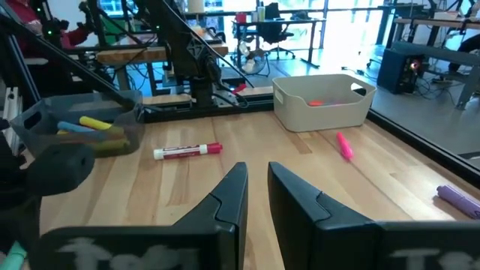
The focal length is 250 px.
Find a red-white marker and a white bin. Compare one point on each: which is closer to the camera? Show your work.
Red-white marker: pixel (170, 153), depth ≈ 42.8 cm
White bin: pixel (328, 88), depth ≈ 60.9 cm
Depths: 42.8 < 60.9
Answer: red-white marker
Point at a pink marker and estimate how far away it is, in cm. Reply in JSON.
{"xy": [346, 149], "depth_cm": 42.9}
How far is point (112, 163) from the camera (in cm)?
42.9
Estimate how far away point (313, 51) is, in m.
4.55
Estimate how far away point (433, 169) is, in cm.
38.8
